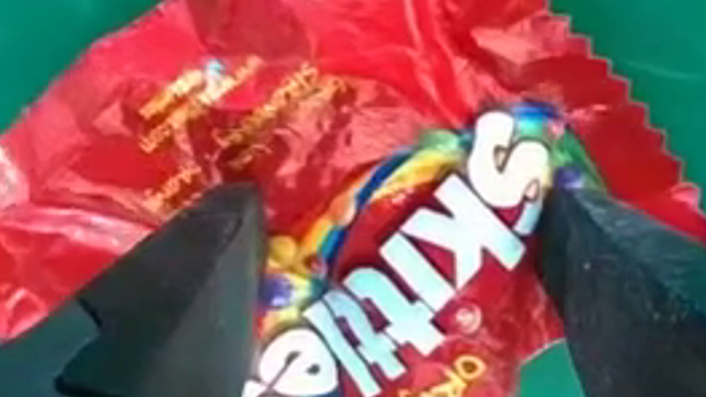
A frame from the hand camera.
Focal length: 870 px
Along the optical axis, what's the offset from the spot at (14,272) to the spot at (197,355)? Something like -2.4 cm.
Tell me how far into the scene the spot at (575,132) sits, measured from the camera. 10.5 cm.
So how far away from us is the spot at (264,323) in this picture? Estimated at 10.6 cm.
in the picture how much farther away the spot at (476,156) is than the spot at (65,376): 3.8 cm, approximately.
